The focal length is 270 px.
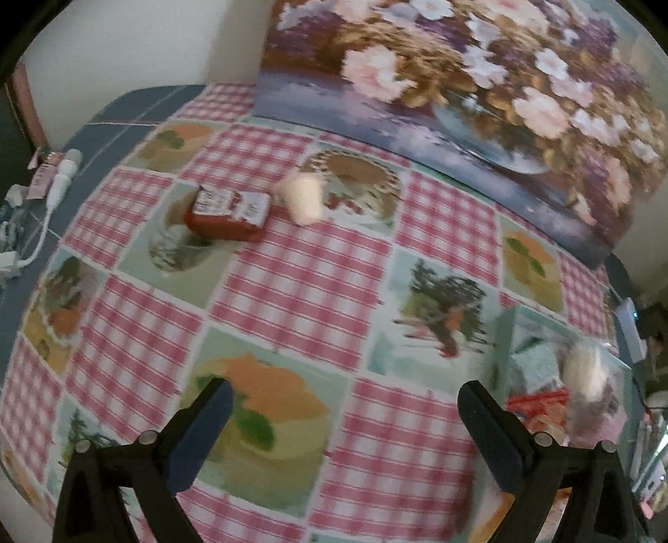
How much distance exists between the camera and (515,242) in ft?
0.943

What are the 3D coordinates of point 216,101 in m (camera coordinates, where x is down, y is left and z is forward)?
(-0.290, 0.196, 0.358)

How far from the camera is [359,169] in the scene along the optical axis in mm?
297

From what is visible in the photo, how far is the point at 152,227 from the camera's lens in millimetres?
228

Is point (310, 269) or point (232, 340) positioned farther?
point (310, 269)

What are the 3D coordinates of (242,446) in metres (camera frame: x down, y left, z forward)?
(0.120, 0.066, 0.153)

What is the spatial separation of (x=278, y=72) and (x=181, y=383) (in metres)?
0.369

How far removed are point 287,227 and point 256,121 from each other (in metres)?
0.205

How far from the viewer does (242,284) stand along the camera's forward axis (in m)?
0.213

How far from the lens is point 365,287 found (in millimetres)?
226

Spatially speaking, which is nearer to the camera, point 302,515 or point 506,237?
point 302,515

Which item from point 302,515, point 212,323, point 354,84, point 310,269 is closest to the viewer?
point 302,515

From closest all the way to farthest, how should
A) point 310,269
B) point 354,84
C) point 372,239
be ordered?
point 310,269
point 372,239
point 354,84

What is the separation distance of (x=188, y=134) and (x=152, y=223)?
16.3 cm

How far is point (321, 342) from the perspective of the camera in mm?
199

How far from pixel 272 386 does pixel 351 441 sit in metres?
0.070

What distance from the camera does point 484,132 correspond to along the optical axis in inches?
10.34

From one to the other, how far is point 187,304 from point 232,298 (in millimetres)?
40

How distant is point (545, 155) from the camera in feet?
0.800

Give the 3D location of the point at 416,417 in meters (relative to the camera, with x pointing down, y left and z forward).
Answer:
(0.110, -0.063, 0.178)

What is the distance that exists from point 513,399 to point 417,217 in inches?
7.90

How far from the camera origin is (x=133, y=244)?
8.51 inches

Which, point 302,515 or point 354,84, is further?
point 354,84
